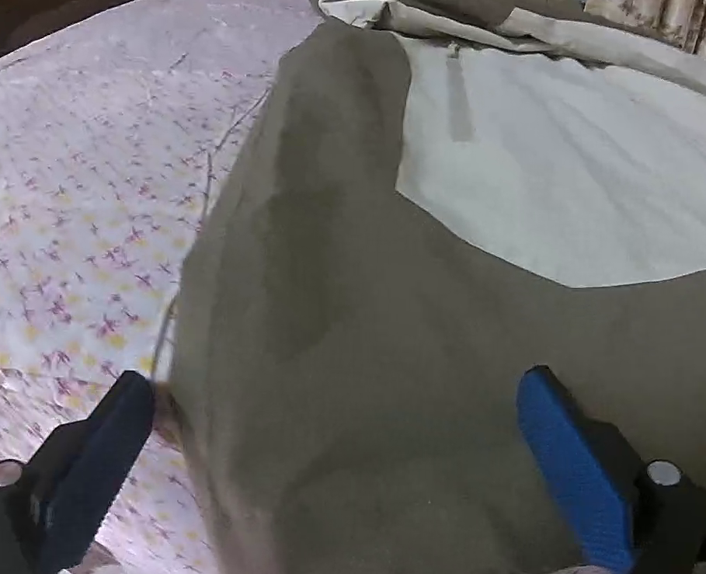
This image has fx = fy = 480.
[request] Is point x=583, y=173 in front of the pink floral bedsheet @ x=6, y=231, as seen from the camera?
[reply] No.
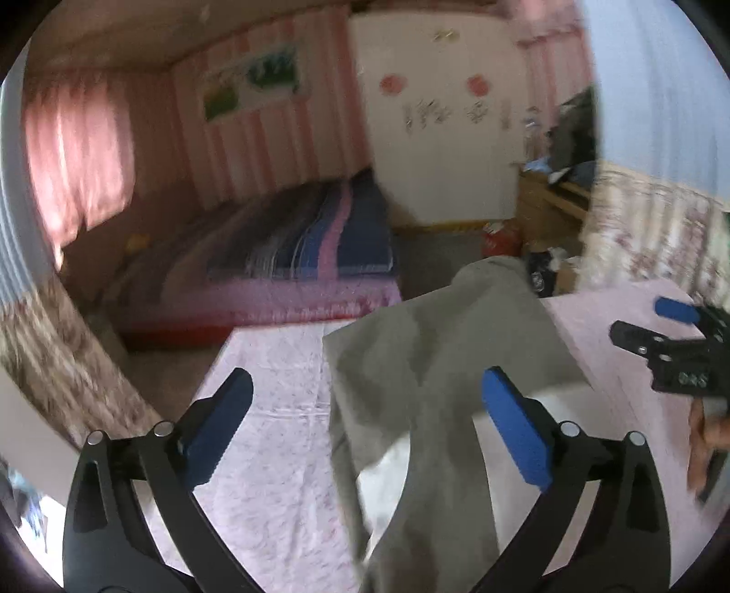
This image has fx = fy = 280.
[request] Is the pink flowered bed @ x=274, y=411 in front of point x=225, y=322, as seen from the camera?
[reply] Yes.
